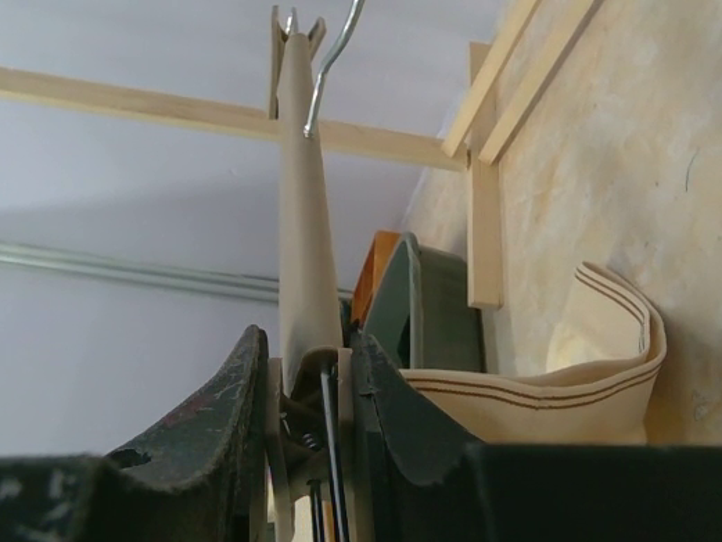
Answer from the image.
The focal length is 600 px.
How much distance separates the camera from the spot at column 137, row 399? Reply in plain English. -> Its depth is about 35.5 inches.
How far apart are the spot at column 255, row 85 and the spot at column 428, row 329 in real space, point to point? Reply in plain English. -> Around 15.0 inches.
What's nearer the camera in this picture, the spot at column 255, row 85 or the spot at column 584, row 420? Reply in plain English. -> Should be the spot at column 584, row 420.
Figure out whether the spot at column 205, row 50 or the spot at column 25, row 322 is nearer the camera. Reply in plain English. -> It looks like the spot at column 205, row 50 is nearer.
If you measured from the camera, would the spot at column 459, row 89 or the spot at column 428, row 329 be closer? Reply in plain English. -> Should be the spot at column 428, row 329.
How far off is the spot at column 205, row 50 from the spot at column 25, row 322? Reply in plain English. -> approx 21.9 inches
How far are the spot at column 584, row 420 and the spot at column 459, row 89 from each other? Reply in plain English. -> That's roughly 19.7 inches.
